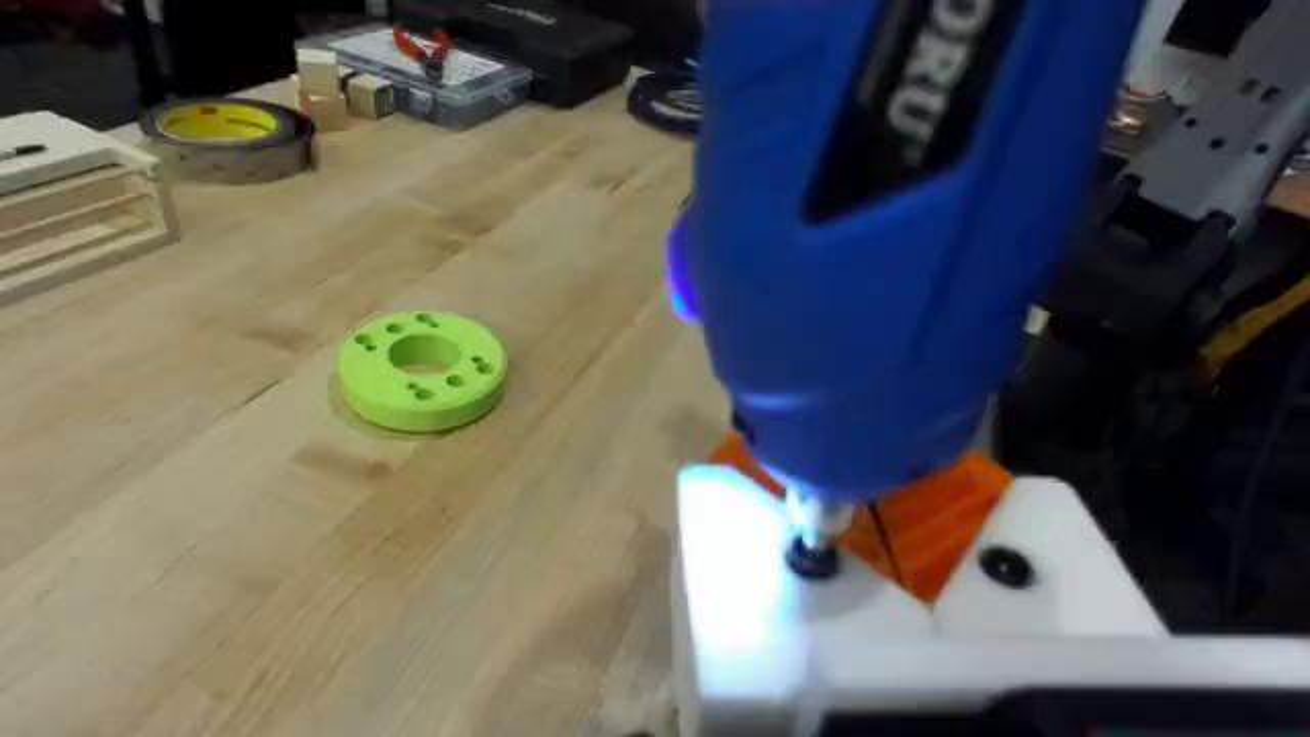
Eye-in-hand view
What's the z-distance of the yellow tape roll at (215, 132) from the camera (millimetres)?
About 583 mm from the camera.

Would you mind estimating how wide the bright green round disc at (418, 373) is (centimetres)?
Around 8.7 cm, I'd say.

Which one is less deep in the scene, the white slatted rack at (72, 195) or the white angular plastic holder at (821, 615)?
Pretty sure it's the white angular plastic holder.

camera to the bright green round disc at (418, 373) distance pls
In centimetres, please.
About 41.9 cm from the camera.

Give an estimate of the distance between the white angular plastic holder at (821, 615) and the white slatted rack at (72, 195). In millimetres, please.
My estimate is 512 mm.

